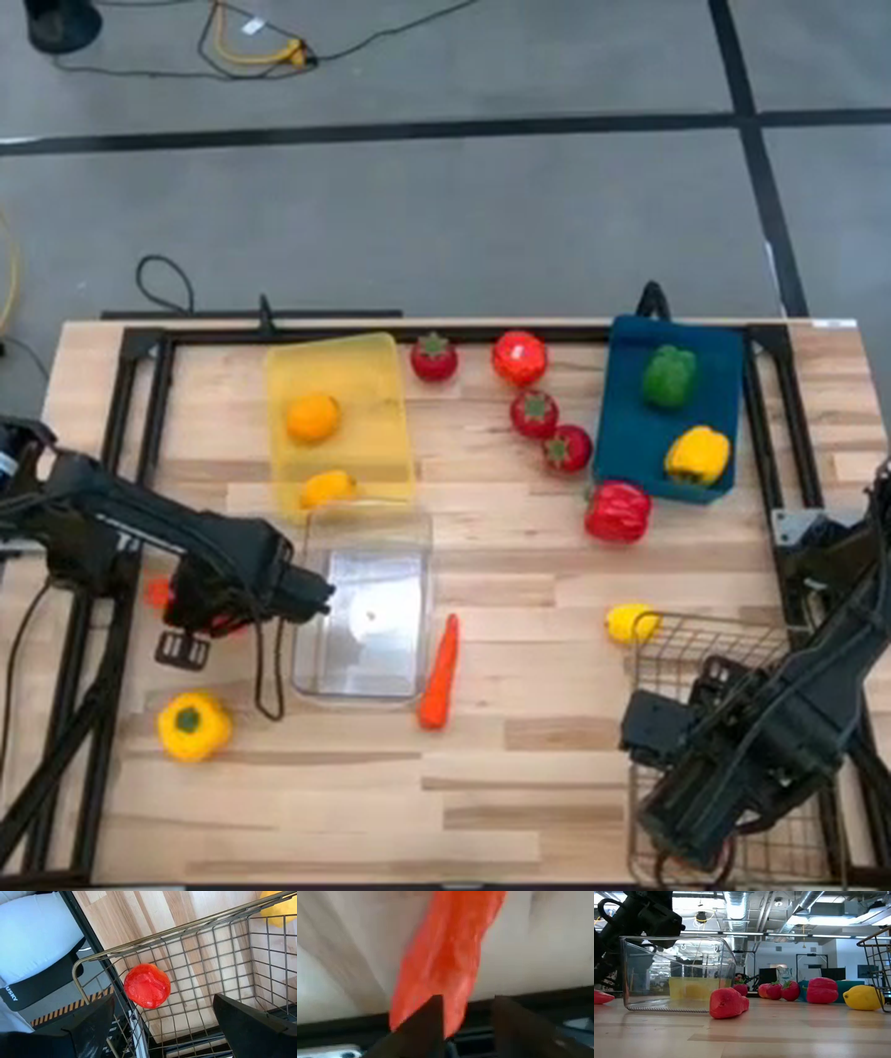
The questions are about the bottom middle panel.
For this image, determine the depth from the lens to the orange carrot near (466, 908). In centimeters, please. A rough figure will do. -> About 10 cm
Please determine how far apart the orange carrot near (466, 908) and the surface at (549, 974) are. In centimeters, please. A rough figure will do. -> About 10 cm
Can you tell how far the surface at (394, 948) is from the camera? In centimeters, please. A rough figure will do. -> About 15 cm
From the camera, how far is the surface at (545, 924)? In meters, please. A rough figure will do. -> About 0.14 m
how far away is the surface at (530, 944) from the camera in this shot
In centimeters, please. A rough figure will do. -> About 15 cm
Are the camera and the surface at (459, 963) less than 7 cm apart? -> Nope
